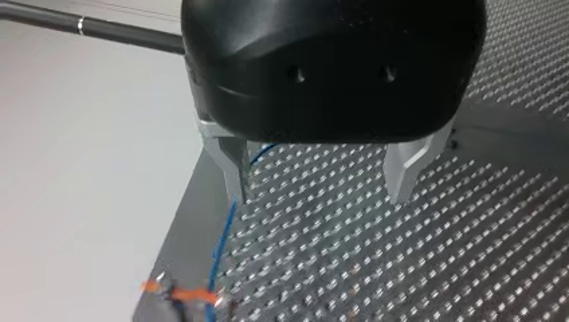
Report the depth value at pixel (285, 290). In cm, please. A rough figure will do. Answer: roughly 35 centimeters
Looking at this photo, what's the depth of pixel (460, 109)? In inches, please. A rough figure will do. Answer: roughly 21 inches
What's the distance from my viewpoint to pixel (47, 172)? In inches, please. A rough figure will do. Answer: roughly 17 inches
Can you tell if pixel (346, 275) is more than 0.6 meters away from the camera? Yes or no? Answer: no
